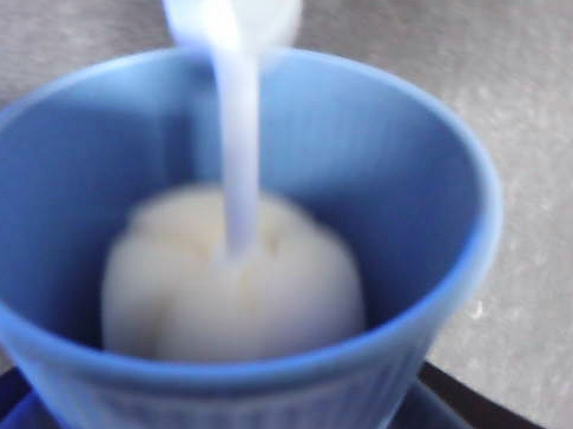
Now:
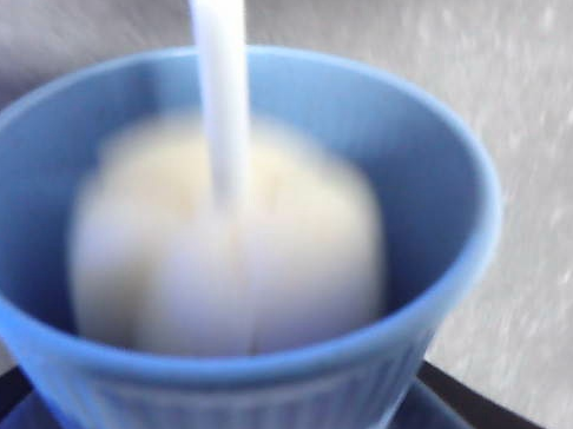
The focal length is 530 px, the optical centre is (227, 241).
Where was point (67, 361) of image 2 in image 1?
on the gripper
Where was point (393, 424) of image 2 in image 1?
on the gripper
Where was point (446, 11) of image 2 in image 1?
[481, 84]
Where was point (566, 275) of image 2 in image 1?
out of view
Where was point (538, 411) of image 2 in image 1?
out of view
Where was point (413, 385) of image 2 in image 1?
on the gripper
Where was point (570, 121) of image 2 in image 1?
out of view
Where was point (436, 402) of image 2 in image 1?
on the gripper
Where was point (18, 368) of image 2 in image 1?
on the gripper
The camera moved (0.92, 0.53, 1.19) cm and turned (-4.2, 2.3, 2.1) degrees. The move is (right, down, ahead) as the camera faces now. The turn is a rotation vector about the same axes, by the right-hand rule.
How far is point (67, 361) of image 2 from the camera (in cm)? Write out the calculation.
In image 1: it moves with the camera, so can't triangulate
Depth ~ 5.8 cm
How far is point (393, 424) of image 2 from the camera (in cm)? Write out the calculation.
In image 1: it moves with the camera, so can't triangulate
Depth ~ 11.4 cm
